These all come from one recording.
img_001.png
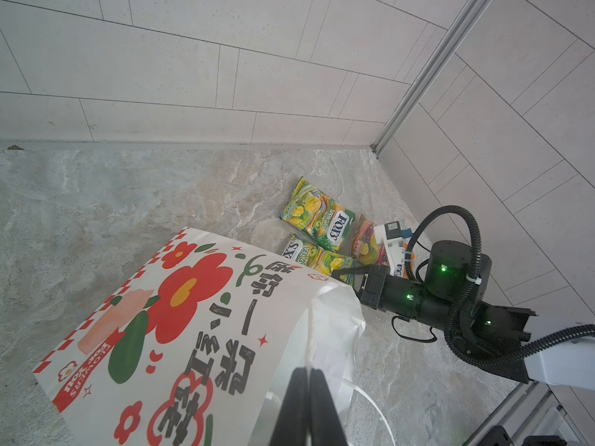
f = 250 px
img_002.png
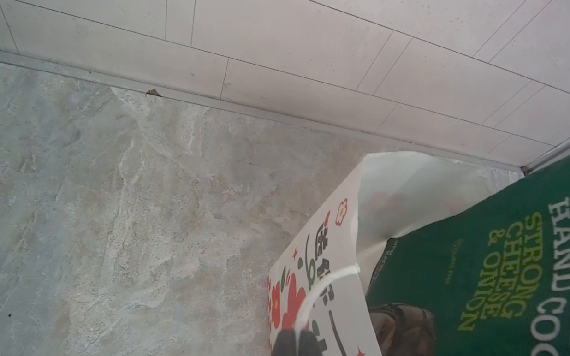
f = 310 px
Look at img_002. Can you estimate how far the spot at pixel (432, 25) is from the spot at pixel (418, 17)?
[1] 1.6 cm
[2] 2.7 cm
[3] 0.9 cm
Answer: [2]
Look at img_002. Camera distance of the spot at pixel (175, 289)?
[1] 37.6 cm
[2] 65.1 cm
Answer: [1]
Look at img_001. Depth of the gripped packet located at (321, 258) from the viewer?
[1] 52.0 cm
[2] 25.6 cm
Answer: [1]
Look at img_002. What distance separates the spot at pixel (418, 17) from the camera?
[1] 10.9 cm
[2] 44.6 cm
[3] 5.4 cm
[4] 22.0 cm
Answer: [2]
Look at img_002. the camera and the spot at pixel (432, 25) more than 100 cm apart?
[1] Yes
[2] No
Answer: [2]
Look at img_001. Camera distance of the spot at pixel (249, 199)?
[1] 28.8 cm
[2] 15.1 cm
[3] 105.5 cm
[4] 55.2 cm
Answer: [4]
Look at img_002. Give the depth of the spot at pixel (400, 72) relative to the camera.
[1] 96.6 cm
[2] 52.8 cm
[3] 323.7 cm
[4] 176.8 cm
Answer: [2]
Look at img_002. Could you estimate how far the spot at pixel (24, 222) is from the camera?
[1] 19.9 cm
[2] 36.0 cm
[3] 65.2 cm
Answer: [2]
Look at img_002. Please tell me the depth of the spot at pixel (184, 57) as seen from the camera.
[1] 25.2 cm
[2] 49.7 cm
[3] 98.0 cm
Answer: [2]
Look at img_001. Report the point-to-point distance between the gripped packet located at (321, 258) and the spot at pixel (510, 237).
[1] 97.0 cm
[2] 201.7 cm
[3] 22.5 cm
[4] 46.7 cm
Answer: [4]
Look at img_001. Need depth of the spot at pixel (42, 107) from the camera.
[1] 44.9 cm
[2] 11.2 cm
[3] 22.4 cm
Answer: [1]
